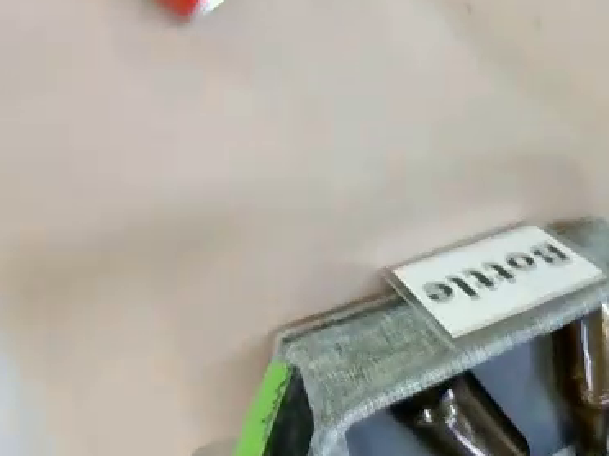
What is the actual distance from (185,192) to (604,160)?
0.991 feet

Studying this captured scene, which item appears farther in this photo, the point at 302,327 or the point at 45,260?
the point at 302,327

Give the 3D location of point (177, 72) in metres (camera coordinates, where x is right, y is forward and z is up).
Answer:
(-0.067, 0.298, 0.080)

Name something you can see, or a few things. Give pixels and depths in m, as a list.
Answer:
- bare tan table (408, 85): 0.340 m

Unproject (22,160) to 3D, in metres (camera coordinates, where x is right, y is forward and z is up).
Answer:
(-0.146, 0.282, 0.033)

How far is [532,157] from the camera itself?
0.380m

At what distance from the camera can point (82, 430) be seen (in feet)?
1.054

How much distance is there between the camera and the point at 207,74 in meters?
0.303

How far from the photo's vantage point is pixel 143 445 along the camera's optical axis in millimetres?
335

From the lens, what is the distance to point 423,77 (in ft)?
1.123

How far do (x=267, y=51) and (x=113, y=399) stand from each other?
21.5 centimetres

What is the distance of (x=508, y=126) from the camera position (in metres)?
0.368

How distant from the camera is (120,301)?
1.029 feet

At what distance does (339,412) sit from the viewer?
26.9cm

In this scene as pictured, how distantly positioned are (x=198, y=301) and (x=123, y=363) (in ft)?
0.186

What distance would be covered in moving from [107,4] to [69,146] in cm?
7.5

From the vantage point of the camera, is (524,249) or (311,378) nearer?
(311,378)

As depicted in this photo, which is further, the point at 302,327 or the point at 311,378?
the point at 302,327
